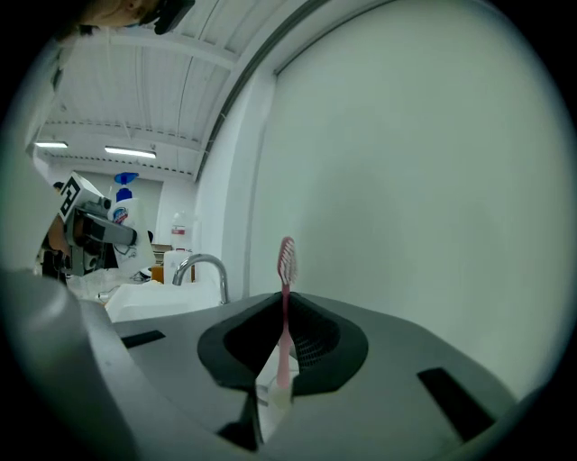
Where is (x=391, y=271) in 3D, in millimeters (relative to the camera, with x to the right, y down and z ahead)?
(202, 84, 224)

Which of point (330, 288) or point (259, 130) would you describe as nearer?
point (330, 288)

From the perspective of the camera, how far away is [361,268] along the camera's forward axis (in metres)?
0.272

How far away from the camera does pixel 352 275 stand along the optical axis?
0.287 m

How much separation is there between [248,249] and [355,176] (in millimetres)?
575

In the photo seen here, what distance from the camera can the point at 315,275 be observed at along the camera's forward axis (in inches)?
14.30

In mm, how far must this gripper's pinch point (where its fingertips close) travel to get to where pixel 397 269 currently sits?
244

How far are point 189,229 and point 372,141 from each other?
1771 millimetres

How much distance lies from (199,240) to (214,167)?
791mm

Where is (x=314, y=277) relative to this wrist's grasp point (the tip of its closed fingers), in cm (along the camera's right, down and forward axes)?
(7.8, 8.5, 26.0)

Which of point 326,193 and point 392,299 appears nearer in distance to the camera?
point 392,299

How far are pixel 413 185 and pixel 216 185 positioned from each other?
1016 mm

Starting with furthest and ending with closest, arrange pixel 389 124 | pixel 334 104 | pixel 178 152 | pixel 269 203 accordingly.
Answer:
1. pixel 178 152
2. pixel 269 203
3. pixel 334 104
4. pixel 389 124

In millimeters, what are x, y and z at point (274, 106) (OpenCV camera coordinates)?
(-91, -783, 699)

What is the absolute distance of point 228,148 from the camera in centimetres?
76.5

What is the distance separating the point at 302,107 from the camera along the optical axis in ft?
1.592

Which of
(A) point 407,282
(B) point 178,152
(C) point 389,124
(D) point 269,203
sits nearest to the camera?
(A) point 407,282

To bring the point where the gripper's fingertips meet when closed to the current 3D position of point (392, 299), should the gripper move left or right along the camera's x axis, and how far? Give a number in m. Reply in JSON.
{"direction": "right", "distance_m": 0.212}

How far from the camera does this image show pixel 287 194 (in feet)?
1.619

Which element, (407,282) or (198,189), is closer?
(407,282)

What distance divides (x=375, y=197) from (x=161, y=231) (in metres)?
4.376

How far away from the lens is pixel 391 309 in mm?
210

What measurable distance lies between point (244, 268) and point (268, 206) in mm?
337

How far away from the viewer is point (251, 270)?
651 mm

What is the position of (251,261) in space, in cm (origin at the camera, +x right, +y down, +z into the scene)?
(-18.9, 16.6, 66.2)

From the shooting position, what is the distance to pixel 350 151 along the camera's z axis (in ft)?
1.031

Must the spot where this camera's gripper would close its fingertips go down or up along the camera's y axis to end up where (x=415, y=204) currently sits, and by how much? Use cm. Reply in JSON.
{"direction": "up", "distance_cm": 9.8}
